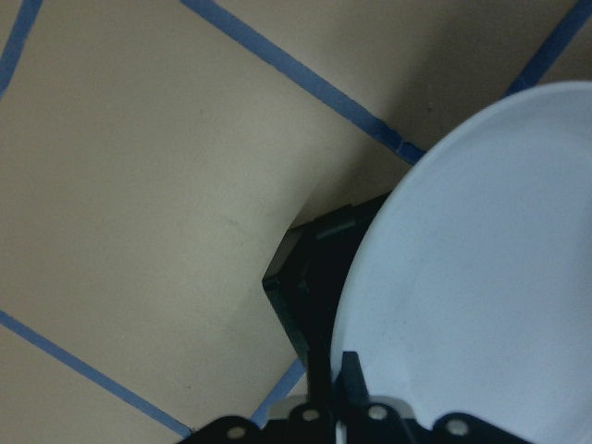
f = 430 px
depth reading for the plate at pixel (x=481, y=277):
19.6 cm
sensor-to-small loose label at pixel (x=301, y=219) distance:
not in the image
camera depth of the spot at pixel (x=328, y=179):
23.3 cm
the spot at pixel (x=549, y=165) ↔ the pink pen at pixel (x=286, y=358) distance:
no pink pen visible
